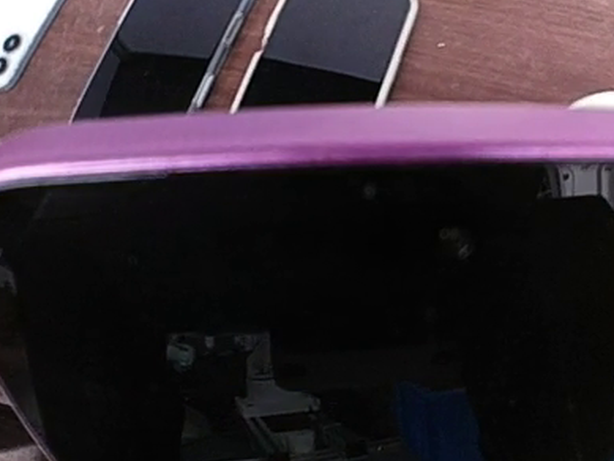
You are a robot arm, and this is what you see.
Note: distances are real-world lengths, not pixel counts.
[request] Length of the straight line joining the point at column 81, row 63 and the point at column 90, row 243? Use a full sentence.
[reply] The actual distance between the point at column 81, row 63 and the point at column 90, row 243 is close to 12.1 inches.
[request] Along the viewing direction, how far away is the point at column 392, row 78? Use a full sentence.
[reply] The z-distance from the camera to the point at column 392, row 78 is 10.8 inches.
[request] Given the point at column 81, row 63 and the point at column 164, row 458, return the one closer to the camera. Use a full sentence.
[reply] Of the point at column 164, row 458 and the point at column 81, row 63, the one nearer the lens is the point at column 164, row 458.
[request] Estimate the distance between the camera and the point at column 393, row 33. Use a full sentence.
[reply] Seen from the camera, the point at column 393, row 33 lies at a depth of 11.0 inches.
[request] The point at column 392, row 78 from the point at column 610, row 13, distance? Use a full sentence.
[reply] From the point at column 392, row 78 to the point at column 610, row 13 it is 6.3 inches.
[request] i need the depth for the point at column 153, row 300
Use a full sentence.
[reply] The point at column 153, row 300 sits 2.0 inches from the camera.
[request] The point at column 610, row 13 — depth? Use a full sentence.
[reply] The point at column 610, row 13 lies at roughly 11.3 inches from the camera.
[request] Can you tell how far the point at column 90, row 243 is from the camera? Use a full sentence.
[reply] From the viewpoint of this photo, the point at column 90, row 243 is 1.9 inches away.
